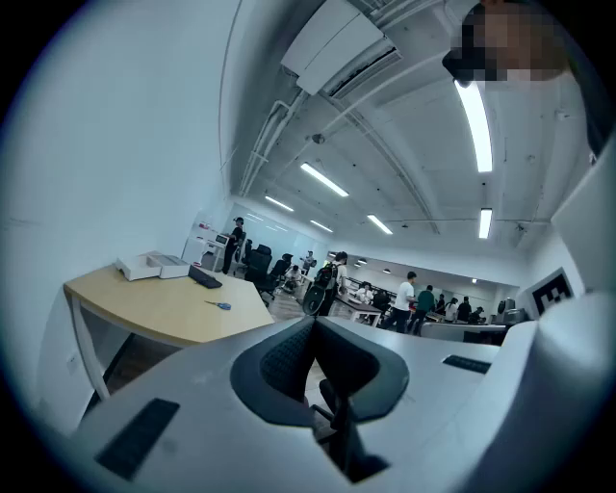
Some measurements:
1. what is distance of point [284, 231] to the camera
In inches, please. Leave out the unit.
218.4
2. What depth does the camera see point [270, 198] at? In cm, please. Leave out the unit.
523.7
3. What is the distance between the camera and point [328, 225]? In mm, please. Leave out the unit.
6179
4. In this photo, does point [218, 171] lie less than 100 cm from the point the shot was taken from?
No
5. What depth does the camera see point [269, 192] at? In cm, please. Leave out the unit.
534.0
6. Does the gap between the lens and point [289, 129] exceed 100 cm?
Yes
